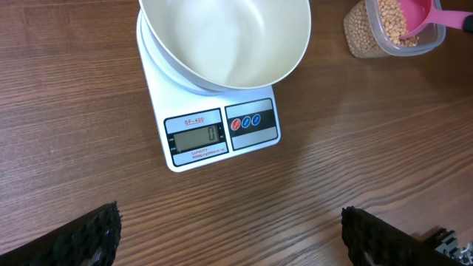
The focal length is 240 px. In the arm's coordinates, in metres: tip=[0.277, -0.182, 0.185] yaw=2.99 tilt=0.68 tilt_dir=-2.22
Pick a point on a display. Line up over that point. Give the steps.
Display: pixel (197, 137)
Going straight down, the gripper lands at: (175, 183)
Error right in the picture ≈ 0.021 m
Error up in the picture ≈ 0.052 m
Picture right, in the arm's axes = (cos(yaw), sin(yaw)) = (cos(2.99), sin(2.99)) = (-0.989, 0.151)
Picture up, in the arm's axes = (-sin(yaw), cos(yaw)) = (-0.151, -0.989)
Move = error right · picture right + error up · picture up = 0.021 · (-0.989, 0.151) + 0.052 · (-0.151, -0.989) = (-0.029, -0.048) m
New position = tip + move = (0.277, -0.182) + (-0.029, -0.048) = (0.248, -0.230) m
Distance to move = √((-0.029)² + (-0.048)²) = 0.056 m
Lined up already (within 0.02 m)? 0.056 ≥ 0.02, so no
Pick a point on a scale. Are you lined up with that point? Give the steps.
Scale: pixel (217, 125)
Going straight down, the gripper lands at: (175, 183)
Error right in the picture ≈ 0.045 m
Error up in the picture ≈ 0.069 m
Picture right, in the arm's axes = (cos(yaw), sin(yaw)) = (cos(2.99), sin(2.99)) = (-0.989, 0.151)
Picture up, in the arm's axes = (-sin(yaw), cos(yaw)) = (-0.151, -0.989)
Move = error right · picture right + error up · picture up = 0.045 · (-0.989, 0.151) + 0.069 · (-0.151, -0.989) = (-0.055, -0.061) m
New position = tip + move = (0.277, -0.182) + (-0.055, -0.061) = (0.222, -0.243) m
Distance to move = √((-0.055)² + (-0.061)²) = 0.082 m
Lined up (within 0.02 m)? 0.082 ≥ 0.02, so no
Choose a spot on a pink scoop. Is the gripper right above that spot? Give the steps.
Pink scoop: pixel (423, 14)
Going straight down, the gripper lands at: (175, 183)
Error right in the picture ≈ 0.329 m
Error up in the picture ≈ 0.238 m
Picture right, in the arm's axes = (cos(yaw), sin(yaw)) = (cos(2.99), sin(2.99)) = (-0.989, 0.151)
Picture up, in the arm's axes = (-sin(yaw), cos(yaw)) = (-0.151, -0.989)
Move = error right · picture right + error up · picture up = 0.329 · (-0.989, 0.151) + 0.238 · (-0.151, -0.989) = (-0.361, -0.186) m
New position = tip + move = (0.277, -0.182) + (-0.361, -0.186) = (-0.084, -0.368) m
Distance to move = √((-0.361)² + (-0.186)²) = 0.406 m
Lined up (within 0.02 m)? 0.406 ≥ 0.02, so no
